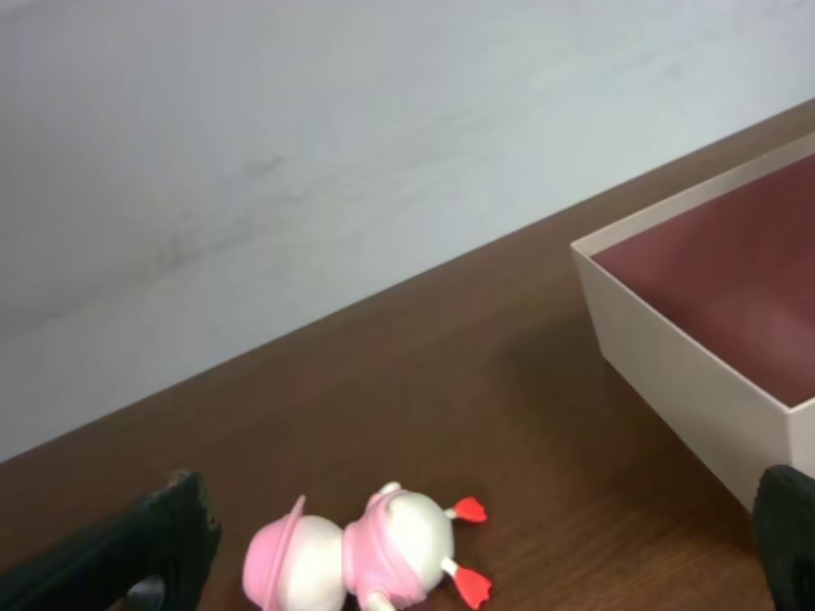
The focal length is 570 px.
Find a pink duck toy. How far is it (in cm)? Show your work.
Position in the image: (380, 561)
Opposite edges: (249, 546), (453, 546)
Size in pixels = 453 − 249 = 204 px
Actual size ≈ 10.3 cm
Depth = focal length × actual size ÷ size in pixels = 570 × 10.3 ÷ 204 = 28.8 cm
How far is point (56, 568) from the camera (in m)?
0.063
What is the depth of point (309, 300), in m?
0.618
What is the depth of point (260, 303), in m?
0.605
